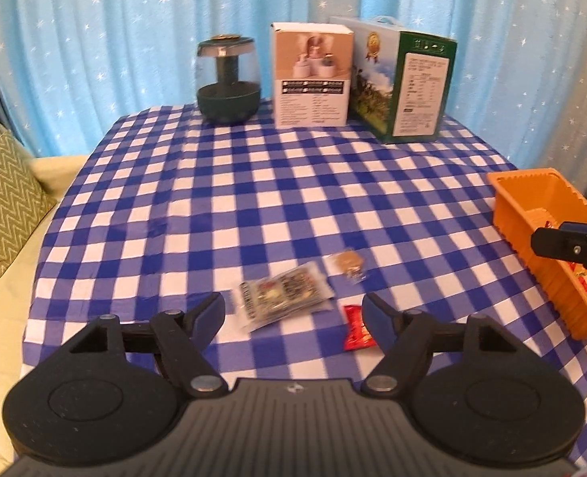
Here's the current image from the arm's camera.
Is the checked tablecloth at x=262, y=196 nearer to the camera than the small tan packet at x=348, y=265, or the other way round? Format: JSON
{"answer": "small tan packet"}
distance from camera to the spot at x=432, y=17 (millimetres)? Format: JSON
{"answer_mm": 536}
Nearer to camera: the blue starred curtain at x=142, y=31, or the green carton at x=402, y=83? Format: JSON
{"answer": "green carton"}
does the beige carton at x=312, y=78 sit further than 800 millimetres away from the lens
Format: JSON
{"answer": false}
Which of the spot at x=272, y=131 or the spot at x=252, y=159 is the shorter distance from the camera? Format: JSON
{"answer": "spot at x=252, y=159"}
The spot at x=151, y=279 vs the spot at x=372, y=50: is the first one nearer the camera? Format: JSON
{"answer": true}
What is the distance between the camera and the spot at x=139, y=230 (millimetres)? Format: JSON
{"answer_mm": 324}
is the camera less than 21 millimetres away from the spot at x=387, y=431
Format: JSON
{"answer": false}
